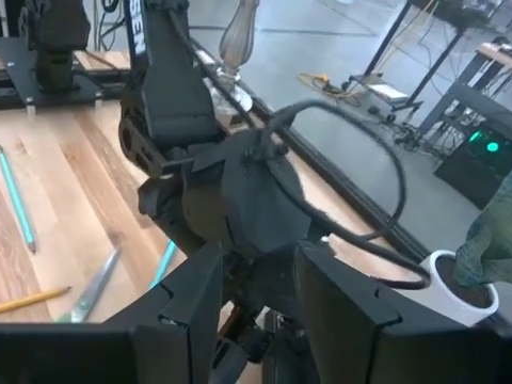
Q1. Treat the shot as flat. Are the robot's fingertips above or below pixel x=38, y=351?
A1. above

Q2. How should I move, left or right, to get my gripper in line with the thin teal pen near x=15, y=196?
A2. left

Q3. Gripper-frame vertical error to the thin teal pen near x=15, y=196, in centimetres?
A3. down: 9.5 centimetres

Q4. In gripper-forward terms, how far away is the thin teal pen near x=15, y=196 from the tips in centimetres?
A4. 29.6 centimetres

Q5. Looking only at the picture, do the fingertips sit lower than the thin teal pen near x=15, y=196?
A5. yes

